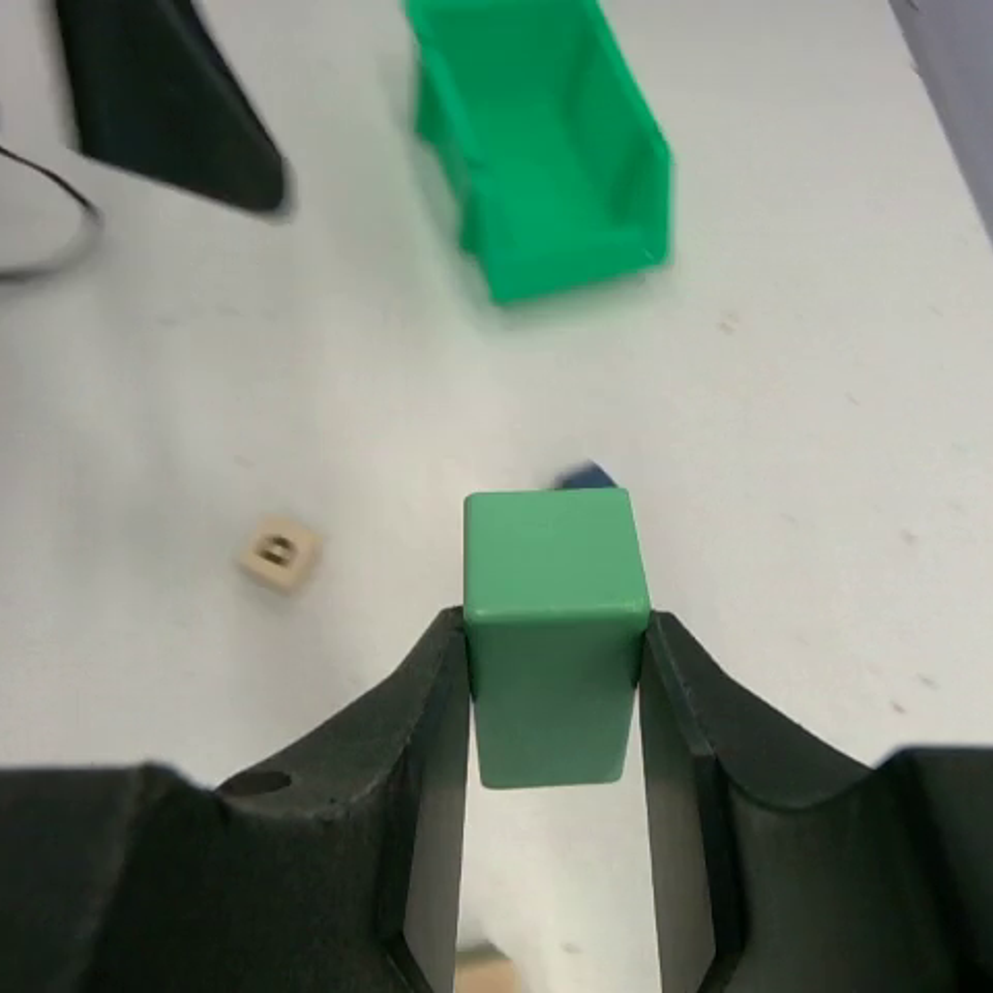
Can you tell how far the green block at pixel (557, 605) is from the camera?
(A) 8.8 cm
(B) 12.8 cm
(B)
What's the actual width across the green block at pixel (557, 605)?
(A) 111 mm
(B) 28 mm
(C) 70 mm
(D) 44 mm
(B)
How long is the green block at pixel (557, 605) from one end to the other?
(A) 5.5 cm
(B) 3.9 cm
(A)
